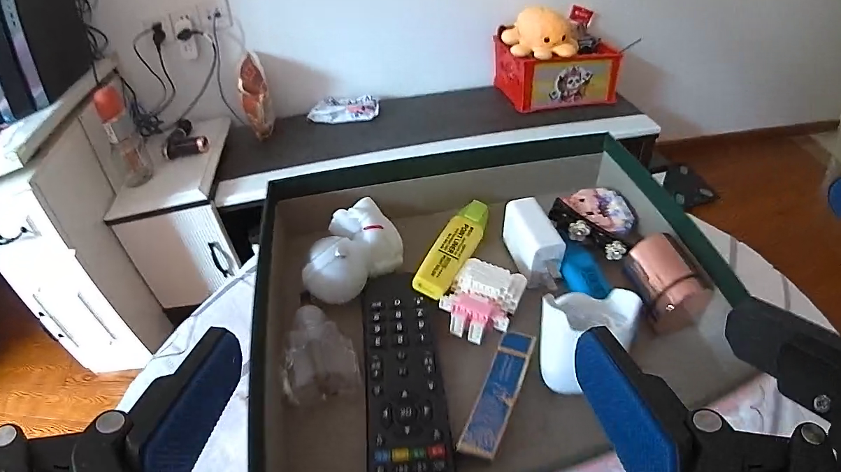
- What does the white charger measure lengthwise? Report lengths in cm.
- about 6 cm
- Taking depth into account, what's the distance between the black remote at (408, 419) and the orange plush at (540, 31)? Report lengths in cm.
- about 104 cm
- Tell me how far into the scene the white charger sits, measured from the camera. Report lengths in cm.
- about 26 cm
